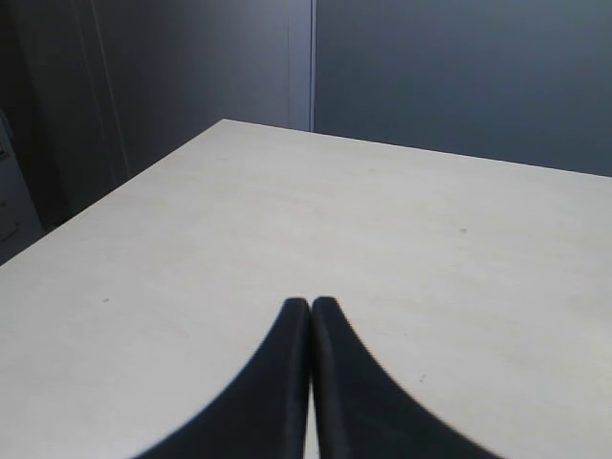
Of point (352, 221) and point (183, 105), the one with the larger depth is point (183, 105).
The estimated depth of point (487, 21) from the camera is 90.1 centimeters.
Out of point (390, 86) and point (520, 300), the one further from the camera is point (390, 86).
The distance between the camera and point (30, 49) comes out to 144.1 centimeters.
The camera sees point (228, 47) at a depth of 117.7 centimeters.
